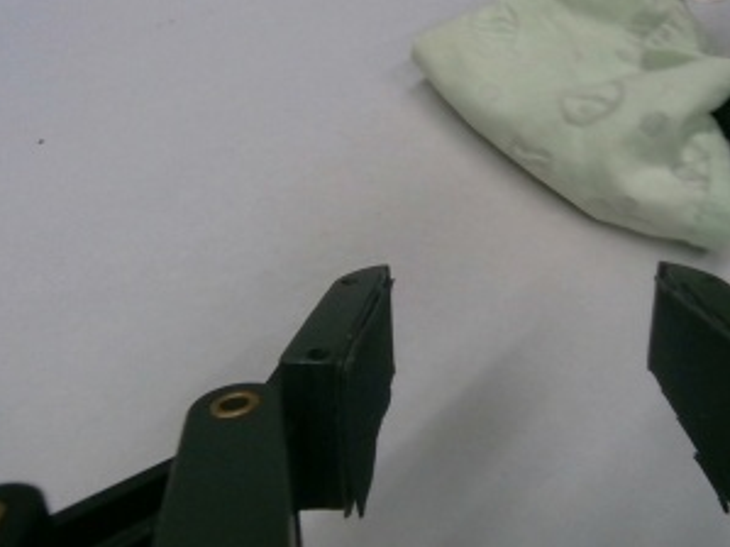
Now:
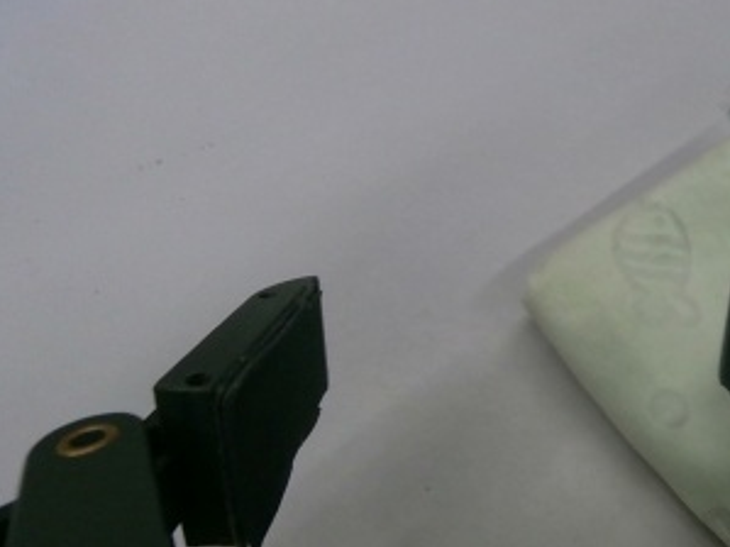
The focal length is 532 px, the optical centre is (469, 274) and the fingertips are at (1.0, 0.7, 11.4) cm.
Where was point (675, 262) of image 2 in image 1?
[508, 32]
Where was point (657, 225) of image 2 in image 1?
[497, 11]
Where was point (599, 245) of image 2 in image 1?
[461, 24]
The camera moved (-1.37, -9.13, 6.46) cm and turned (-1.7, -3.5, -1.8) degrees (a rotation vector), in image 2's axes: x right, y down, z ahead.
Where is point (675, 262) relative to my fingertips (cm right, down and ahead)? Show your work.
Match in image 1: (508, 32)
Lens distortion: small
Without the rotation = (508, 32) rotated by (1.7, 3.5, 1.8) degrees = (550, 13)
Parallax in y = 13 - 262 = -249 px
Pixels from centre = 13 - 274 = -261 px
Depth = (focal length * move down - pixels from centre * move ahead) / parallax = (532 * (-9.13) - (-261) * 6.46) / (-249) = (-4857.16 - (-1686.06)) / (-249) = -3171.1 / (-249) = 12.7 cm
Right of the camera = (x - centre x) * depth / focal length = (675 - 469) * 12.7 / 532 = 4.9 cm
Down from the camera = (y - centre y) * depth / focal length = (262 - 274) * 12.7 / 532 = -0.3 cm
From the fingertips = (right, down, depth) - fingertips = (4.9, -0.3, 12.7) - (1.0, 0.7, 11.4) = (3.9, -1.0, 1.3) cm
Is that point where the fingertips would close? no
